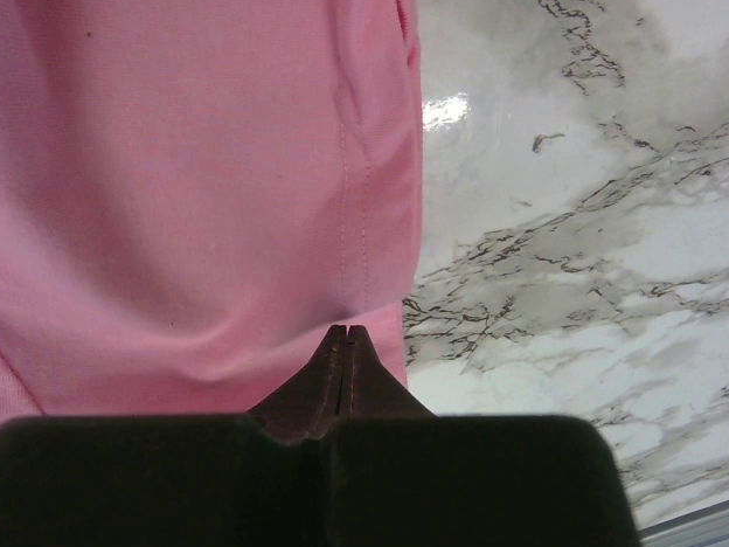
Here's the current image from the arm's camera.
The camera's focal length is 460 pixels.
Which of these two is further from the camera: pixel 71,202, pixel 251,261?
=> pixel 251,261
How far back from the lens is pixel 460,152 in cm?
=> around 13.7 cm
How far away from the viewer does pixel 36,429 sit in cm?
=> around 3.4 cm
